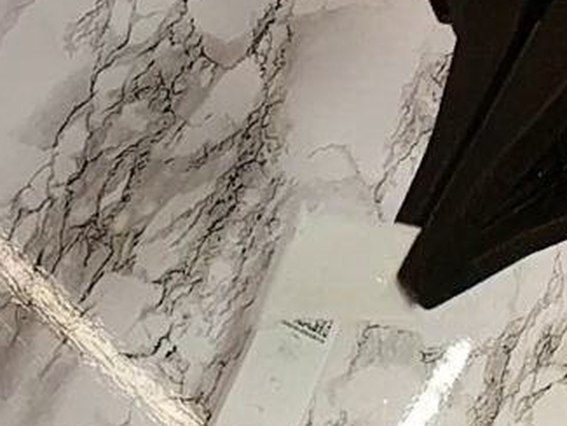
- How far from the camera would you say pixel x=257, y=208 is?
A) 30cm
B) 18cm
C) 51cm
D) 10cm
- A
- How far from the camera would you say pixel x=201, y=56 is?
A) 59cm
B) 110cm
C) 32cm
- C
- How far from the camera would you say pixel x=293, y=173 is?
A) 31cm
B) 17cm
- A
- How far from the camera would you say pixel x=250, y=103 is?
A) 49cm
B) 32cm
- B
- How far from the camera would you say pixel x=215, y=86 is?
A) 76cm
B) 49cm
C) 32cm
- C
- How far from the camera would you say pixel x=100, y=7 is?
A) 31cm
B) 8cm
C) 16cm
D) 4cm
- A
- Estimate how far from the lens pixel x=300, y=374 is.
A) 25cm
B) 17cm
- A
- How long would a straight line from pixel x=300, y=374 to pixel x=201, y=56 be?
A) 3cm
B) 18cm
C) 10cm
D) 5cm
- B
